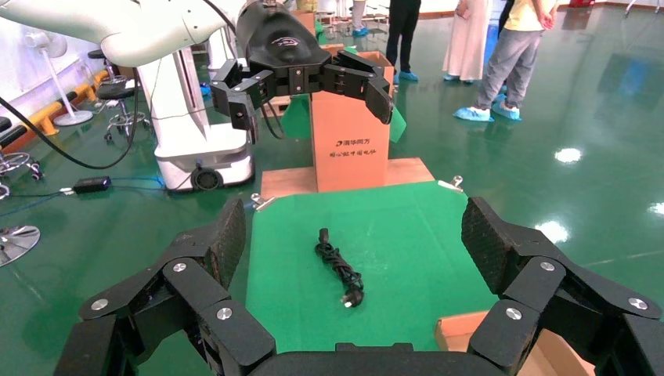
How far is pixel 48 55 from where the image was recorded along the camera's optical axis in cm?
336.8

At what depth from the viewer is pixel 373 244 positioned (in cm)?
83.4

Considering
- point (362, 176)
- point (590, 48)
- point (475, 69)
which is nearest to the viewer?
point (362, 176)

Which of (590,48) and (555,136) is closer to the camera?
(555,136)

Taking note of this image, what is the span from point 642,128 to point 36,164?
192.64 inches

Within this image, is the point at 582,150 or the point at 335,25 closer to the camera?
the point at 582,150

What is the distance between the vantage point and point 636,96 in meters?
3.40

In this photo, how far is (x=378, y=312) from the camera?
0.68 m

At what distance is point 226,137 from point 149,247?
2.744 feet

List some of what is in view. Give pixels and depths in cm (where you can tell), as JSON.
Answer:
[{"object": "power cord", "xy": [338, 265]}, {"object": "tall carton", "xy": [348, 133], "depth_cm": 177.3}]

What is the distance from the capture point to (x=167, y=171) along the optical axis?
2.18m

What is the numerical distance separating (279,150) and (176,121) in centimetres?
80.3

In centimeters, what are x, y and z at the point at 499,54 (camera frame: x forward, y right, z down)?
(264.1, 129.0, -106.9)

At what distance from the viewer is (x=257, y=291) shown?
734 mm

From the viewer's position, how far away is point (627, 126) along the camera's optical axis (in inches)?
113.33

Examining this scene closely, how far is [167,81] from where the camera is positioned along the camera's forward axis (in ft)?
6.22

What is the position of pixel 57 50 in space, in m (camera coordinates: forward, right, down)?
(3.472, -2.840, -1.450)

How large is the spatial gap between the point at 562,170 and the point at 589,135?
716 millimetres
